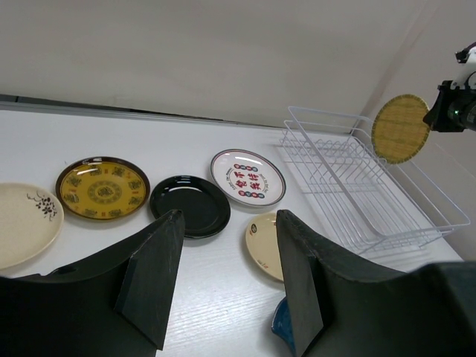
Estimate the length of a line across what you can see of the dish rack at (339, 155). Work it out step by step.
True size ~ 50.5 cm
Edge pixels: (291, 120), (422, 247)
Size in the image = sqrt((422 - 291)**2 + (247 - 120)**2) = 182 px
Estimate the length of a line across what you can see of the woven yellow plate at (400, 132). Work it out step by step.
True size ~ 16.5 cm
Edge pixels: (400, 95), (400, 162)
Size in the image = 162 - 95 = 67 px
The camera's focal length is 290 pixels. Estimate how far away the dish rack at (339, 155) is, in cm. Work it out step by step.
Depth = focal length * true size / size in the image = 290 * 50.5 / 182 = 80.5 cm
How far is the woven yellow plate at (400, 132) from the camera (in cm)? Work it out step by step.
Depth = focal length * true size / size in the image = 290 * 16.5 / 67 = 71.4 cm
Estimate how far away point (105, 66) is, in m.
0.626
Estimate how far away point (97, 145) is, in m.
0.584
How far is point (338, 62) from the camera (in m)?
0.830
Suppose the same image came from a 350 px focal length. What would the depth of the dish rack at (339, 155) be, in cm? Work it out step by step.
Depth = focal length * true size / size in the image = 350 * 50.5 / 182 = 97.1 cm
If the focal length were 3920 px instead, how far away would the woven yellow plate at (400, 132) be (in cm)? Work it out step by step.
Depth = focal length * true size / size in the image = 3920 * 16.5 / 67 = 965.4 cm
